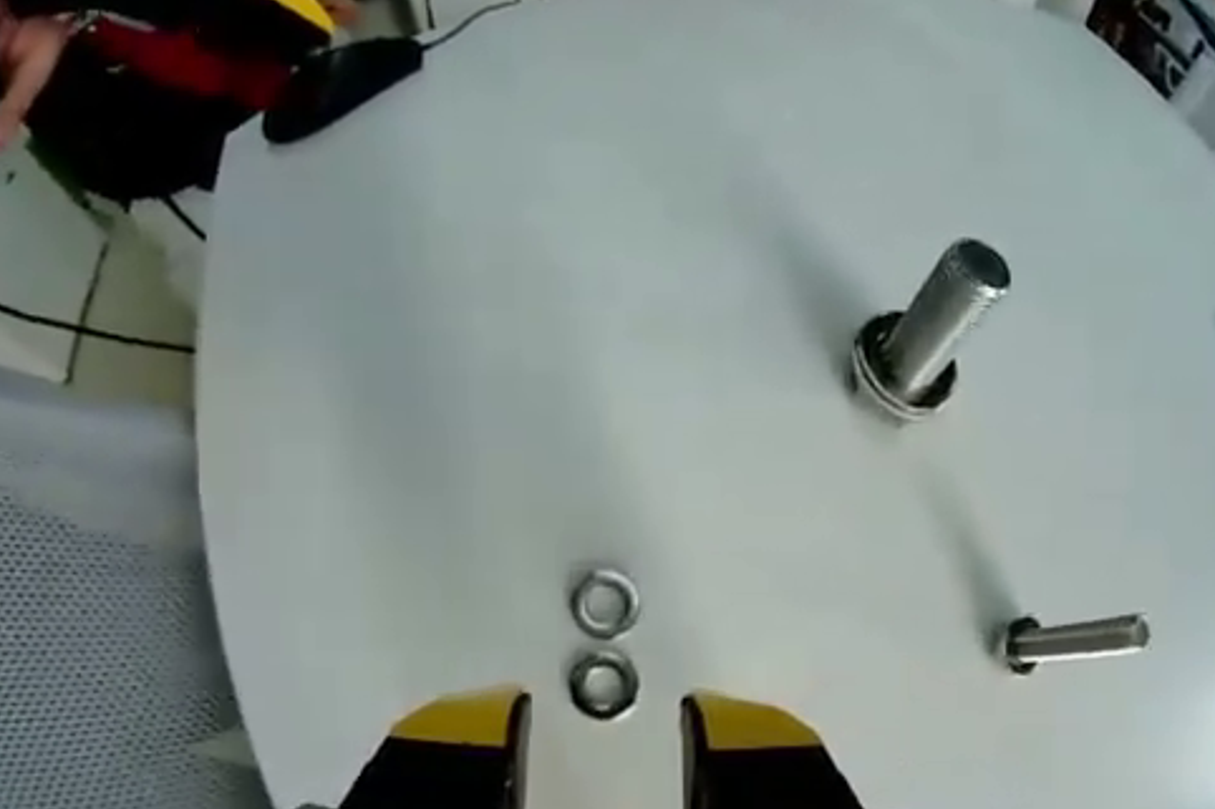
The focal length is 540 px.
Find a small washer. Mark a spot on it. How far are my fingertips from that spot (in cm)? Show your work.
Where the fingertips would meet: pixel (597, 710), depth ≈ 12.5 cm
Small washer: pixel (598, 580), depth ≈ 14.9 cm
Forward = object depth - fingertip depth = 14.9 - 12.5 = 2.4 cm
Right of the fingertips ≈ 0.1 cm
Down from the fingertips ≈ -2.9 cm
Distance = √(forward² + right² + down²) = √(2.4² + 0.1² + (-2.9)²) = 3.8 cm
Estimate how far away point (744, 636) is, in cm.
14.0
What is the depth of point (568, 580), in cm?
15.1
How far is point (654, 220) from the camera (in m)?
0.19
